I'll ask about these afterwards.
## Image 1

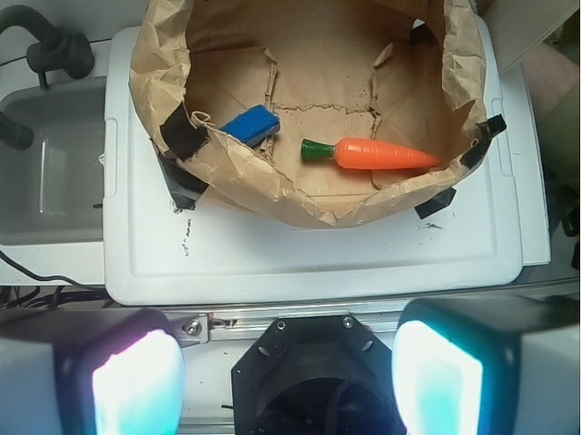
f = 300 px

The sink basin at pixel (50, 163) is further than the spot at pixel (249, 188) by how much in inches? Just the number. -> 5.9
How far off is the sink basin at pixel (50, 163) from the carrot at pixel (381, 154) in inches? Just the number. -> 14.0
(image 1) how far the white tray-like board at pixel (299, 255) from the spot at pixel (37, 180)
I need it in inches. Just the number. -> 12.1
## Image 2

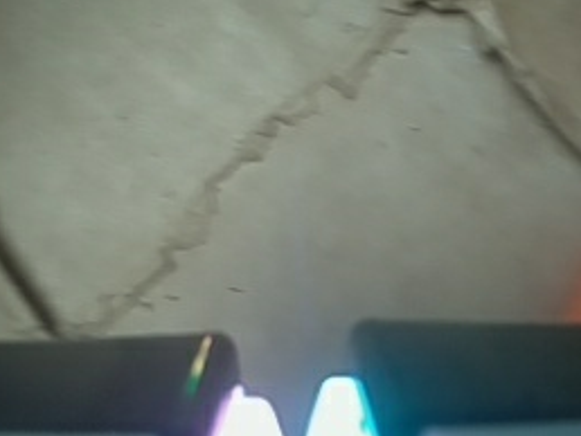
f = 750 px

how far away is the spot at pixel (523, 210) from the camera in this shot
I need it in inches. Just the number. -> 6.1
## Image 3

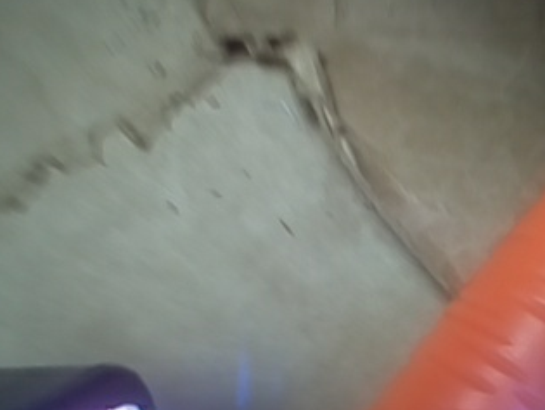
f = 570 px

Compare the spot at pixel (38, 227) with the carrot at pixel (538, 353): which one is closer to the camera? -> carrot at pixel (538, 353)
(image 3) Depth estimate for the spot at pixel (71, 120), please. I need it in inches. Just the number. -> 4.1
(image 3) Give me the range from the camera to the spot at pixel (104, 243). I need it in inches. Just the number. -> 3.9
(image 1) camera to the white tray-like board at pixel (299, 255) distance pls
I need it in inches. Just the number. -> 11.2
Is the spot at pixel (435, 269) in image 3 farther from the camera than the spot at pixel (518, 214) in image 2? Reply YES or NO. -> NO
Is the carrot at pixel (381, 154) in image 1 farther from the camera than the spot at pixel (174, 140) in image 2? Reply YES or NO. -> YES
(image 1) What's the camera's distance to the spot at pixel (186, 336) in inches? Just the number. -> 11.0
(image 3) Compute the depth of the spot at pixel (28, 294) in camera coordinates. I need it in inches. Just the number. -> 3.9
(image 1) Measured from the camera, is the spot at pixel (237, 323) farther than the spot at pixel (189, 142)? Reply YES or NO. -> YES
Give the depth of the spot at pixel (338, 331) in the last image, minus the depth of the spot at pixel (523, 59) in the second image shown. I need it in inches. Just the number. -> -2.2
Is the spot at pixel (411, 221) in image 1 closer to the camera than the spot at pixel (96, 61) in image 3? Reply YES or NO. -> NO
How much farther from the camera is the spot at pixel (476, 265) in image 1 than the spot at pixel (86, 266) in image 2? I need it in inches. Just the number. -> 4.8
